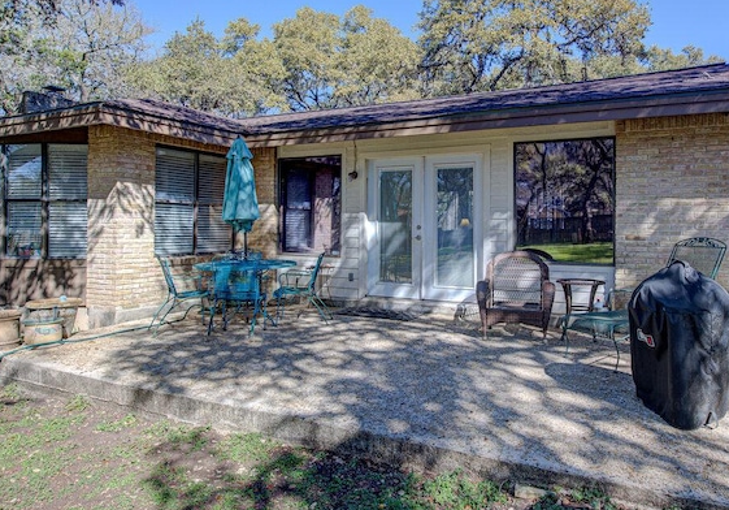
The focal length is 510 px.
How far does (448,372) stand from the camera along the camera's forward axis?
4556 millimetres

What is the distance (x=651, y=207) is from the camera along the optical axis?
6040 mm

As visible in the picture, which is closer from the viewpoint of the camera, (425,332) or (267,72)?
(425,332)

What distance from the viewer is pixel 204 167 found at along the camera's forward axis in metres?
8.09

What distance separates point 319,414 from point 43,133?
6389mm

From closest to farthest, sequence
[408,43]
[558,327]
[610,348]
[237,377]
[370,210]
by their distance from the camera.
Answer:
1. [237,377]
2. [610,348]
3. [558,327]
4. [370,210]
5. [408,43]

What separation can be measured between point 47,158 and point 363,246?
187 inches

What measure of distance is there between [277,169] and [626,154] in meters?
5.21

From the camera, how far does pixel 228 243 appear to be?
28.3 feet

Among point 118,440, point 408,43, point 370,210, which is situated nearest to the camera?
point 118,440

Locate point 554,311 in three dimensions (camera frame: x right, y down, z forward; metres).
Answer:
(2.44, 0.73, 6.56)

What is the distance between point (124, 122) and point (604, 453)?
6108 mm

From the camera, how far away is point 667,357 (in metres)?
3.35

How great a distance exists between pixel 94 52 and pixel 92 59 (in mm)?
229

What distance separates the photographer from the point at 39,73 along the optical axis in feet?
49.7

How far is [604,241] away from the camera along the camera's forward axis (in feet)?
21.2

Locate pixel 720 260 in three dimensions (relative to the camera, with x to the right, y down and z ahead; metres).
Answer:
(3.75, 0.06, 5.36)

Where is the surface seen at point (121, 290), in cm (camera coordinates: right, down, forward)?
(-321, 47, 678)

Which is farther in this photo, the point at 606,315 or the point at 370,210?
the point at 370,210

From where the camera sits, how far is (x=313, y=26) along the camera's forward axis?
83.9 ft

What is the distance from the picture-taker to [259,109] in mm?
24529

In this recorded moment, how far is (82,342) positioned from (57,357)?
2.22ft

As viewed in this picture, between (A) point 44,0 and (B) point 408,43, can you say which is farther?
(B) point 408,43
